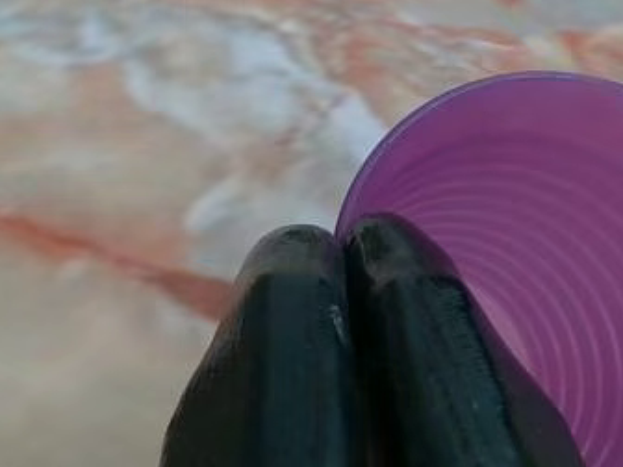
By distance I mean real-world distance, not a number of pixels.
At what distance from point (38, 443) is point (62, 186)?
0.306ft

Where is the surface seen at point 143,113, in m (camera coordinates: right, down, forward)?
(-0.065, -0.046, 0.284)

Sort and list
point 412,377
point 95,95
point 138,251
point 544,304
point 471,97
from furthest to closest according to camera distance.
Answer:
point 95,95 > point 138,251 > point 544,304 > point 471,97 > point 412,377

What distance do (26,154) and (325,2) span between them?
0.493 feet

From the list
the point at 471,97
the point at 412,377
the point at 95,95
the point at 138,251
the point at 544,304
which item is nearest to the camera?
the point at 412,377

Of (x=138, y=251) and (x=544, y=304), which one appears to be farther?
(x=138, y=251)

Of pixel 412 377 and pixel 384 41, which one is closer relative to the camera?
pixel 412 377

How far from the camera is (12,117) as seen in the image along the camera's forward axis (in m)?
0.28

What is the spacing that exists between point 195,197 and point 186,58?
0.07 meters

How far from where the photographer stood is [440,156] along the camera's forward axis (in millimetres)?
145

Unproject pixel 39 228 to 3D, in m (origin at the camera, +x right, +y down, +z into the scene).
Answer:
(-0.091, -0.002, 0.248)

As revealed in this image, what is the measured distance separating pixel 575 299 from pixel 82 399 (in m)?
0.14

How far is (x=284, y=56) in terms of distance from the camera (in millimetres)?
311

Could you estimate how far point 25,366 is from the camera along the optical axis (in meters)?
0.22

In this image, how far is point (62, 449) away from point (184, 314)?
53 mm

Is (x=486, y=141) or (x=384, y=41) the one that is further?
(x=384, y=41)

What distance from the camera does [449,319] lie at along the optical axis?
72 millimetres

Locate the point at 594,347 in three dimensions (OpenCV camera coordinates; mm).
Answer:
(58, 23, 158)

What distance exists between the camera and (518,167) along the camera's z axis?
15.0cm

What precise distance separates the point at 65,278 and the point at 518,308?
14.1 centimetres

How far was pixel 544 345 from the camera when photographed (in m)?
0.17

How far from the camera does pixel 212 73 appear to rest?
301 mm

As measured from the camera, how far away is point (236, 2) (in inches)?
13.06
